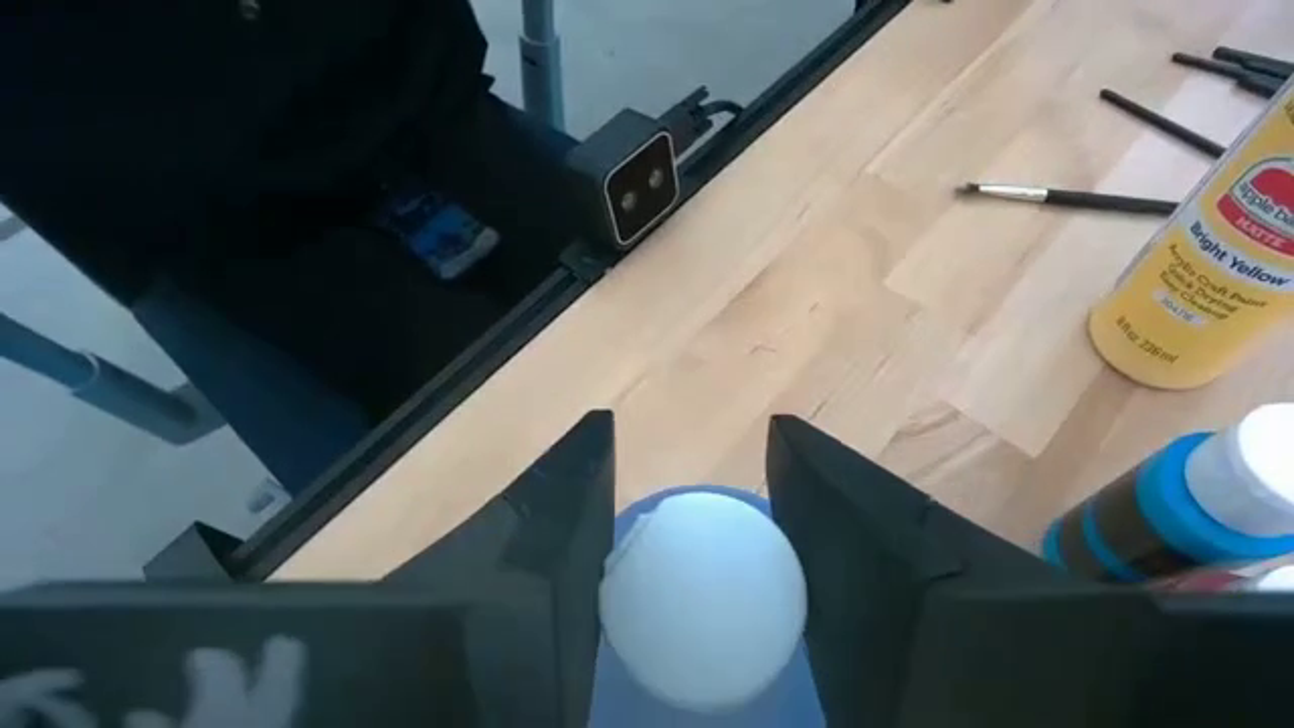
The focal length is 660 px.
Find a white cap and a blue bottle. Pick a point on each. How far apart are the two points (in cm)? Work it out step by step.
White cap: at (1242, 462), depth: about 14.5 cm
Blue bottle: at (1193, 512), depth: about 15.6 cm
Gap across the image: about 1.4 cm
Depth gap = 15.6 - 14.5 = 1.1 cm
Total distance = sqrt(gap across the image^2 + depth gap^2) = sqrt(1.4^2 + 1.1^2) = 1.8 cm
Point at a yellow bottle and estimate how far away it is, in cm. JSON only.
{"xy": [1202, 296], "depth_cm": 21.5}
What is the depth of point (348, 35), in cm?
51.7
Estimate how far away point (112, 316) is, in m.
1.244
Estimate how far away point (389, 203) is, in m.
0.644
